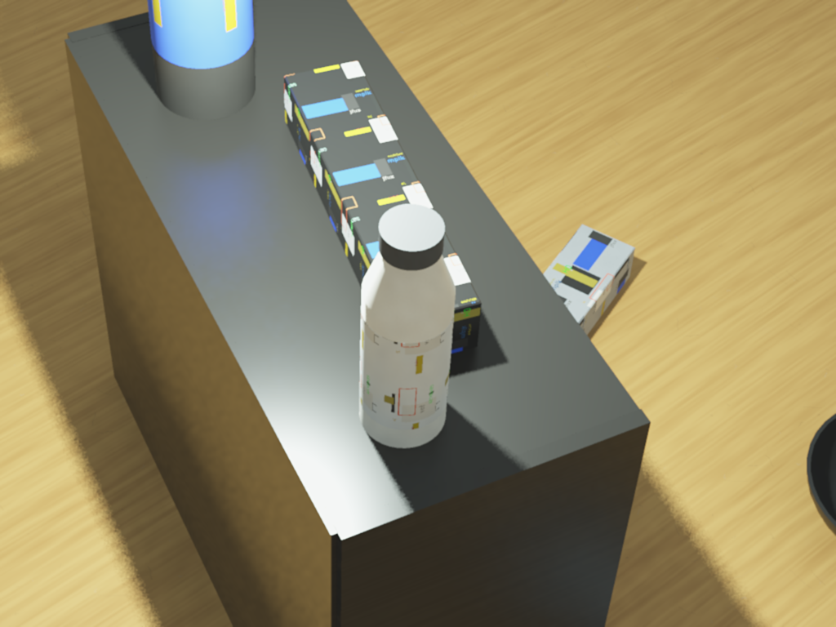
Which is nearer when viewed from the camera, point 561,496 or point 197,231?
point 561,496

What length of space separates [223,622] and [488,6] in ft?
2.321

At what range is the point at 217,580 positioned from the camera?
3.850ft

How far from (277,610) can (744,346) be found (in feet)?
1.669

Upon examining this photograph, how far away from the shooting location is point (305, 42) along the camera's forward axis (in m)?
1.077

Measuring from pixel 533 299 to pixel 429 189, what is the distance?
10.1cm

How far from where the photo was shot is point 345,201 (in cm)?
93.4

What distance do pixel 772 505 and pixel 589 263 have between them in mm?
243

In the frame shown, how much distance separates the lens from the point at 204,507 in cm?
113.2

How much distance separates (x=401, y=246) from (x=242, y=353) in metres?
0.166

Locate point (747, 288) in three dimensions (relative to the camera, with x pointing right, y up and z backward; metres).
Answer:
(0.269, 0.020, -1.403)

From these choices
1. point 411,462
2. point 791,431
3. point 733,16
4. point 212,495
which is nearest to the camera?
point 411,462

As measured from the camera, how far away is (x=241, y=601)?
1115 mm

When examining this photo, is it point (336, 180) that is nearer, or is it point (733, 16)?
point (336, 180)

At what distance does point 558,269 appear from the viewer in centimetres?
136.0

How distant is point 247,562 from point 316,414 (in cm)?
20.4

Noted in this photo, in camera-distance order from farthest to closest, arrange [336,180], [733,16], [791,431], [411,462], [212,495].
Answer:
[733,16]
[791,431]
[212,495]
[336,180]
[411,462]

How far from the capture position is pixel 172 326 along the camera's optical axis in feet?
3.404

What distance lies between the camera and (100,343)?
133.8cm

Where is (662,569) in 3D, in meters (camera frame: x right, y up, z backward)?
(0.173, -0.181, -1.219)

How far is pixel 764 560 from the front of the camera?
1227 millimetres

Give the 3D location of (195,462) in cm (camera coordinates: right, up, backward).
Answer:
(-14.4, -9.6, -111.1)
